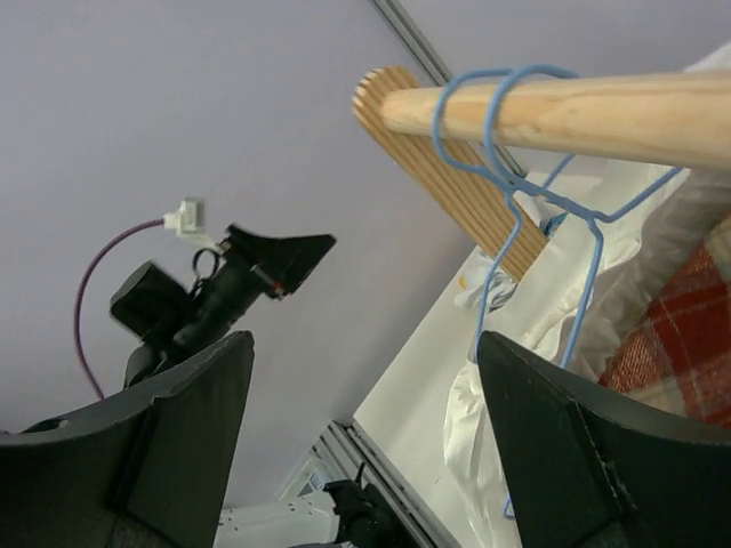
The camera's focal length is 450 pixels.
> Relative to the camera, is pixel [292, 329] farther off than pixel [165, 305]?
yes
> How far from the camera would you say pixel [260, 389] is? [centimeters]
The camera is 93.3 cm from pixel [260, 389].
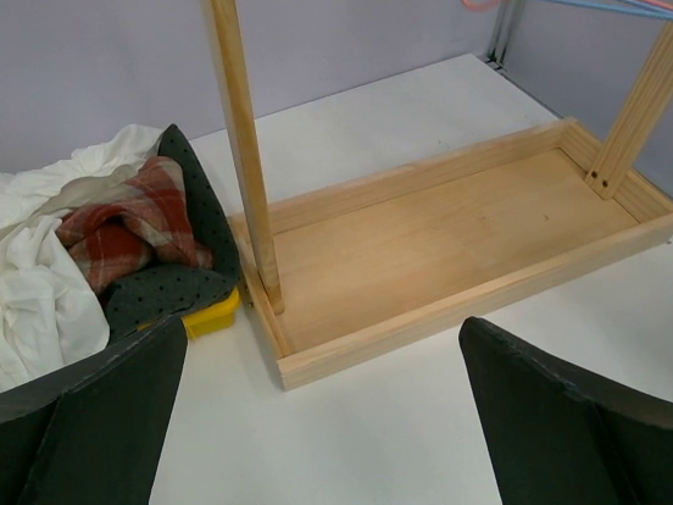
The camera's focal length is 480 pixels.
> Relative to the camera, is pixel [619, 318] farther off than pixel [10, 466]?
yes
> How far from the camera would you say pixel [195, 399] is? [centimeters]
The camera is 51.5 cm from pixel [195, 399].
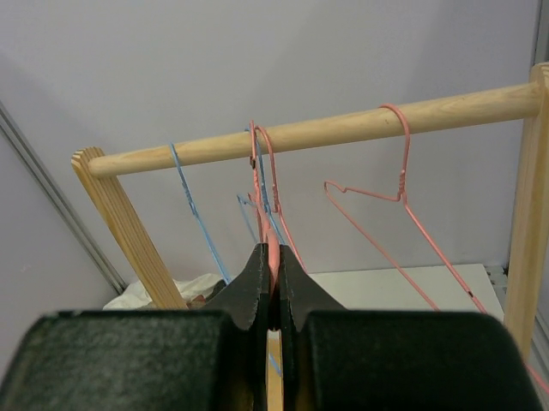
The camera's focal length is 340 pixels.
> Relative to the camera, is pixel [320, 163] farther off than pixel [500, 43]?
yes
> How far from the camera would you say pixel [479, 60] is? [centimeters]
The camera is 60.4 cm from pixel [479, 60].
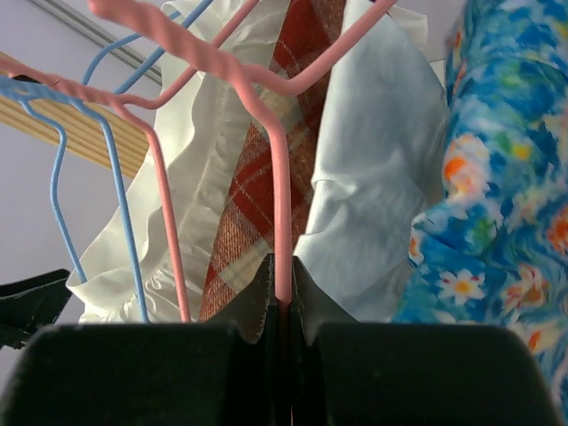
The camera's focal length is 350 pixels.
> Relative to the camera, is pixel [72, 73] farther off than pixel [122, 301]?
yes
> How far from the camera would you say pixel [437, 134] is? [centimeters]
The camera is 30.0 cm from pixel [437, 134].
